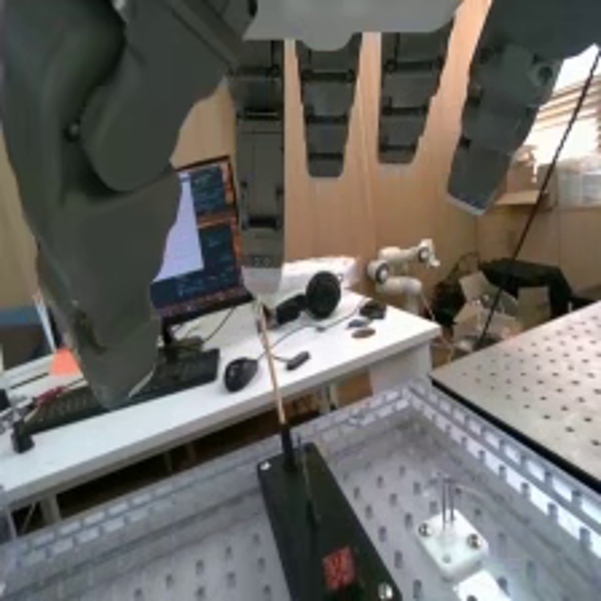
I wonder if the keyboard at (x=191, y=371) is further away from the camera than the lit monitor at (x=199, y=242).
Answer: No.
